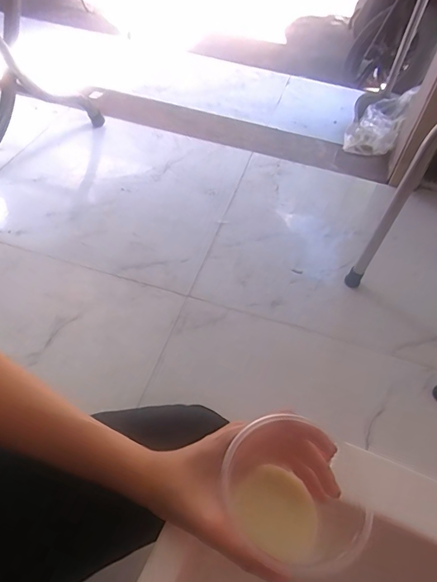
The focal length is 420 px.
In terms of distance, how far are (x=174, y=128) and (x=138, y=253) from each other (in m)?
0.532

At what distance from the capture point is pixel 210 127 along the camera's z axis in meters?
1.291

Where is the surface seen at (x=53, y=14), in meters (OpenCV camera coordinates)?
(-0.667, -1.115, 1.691)

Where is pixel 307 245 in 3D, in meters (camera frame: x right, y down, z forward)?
(0.206, -0.106, 0.972)

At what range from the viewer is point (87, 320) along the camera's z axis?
798mm

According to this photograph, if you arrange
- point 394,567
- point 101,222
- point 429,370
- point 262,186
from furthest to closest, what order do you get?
point 262,186
point 101,222
point 429,370
point 394,567

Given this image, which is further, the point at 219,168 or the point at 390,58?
the point at 390,58

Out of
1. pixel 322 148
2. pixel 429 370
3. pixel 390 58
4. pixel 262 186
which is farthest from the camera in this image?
pixel 390 58

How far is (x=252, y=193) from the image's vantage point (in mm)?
1077

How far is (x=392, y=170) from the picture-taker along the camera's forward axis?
3.737 ft

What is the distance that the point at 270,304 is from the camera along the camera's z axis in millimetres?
844

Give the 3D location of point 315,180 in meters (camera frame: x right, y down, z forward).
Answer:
(0.258, -0.294, 1.116)

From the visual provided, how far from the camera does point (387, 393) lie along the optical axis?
29.12 inches

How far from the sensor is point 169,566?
1.000ft

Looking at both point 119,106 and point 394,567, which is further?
point 119,106

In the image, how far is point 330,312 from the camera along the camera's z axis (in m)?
0.826

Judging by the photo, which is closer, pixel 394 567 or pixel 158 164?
pixel 394 567

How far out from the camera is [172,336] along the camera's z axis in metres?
0.801

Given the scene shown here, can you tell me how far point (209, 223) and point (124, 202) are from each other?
225mm

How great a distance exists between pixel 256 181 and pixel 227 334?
1.586 ft

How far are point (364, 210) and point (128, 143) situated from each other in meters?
0.666

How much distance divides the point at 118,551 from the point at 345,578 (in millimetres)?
214

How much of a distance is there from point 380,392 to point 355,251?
34.5 cm
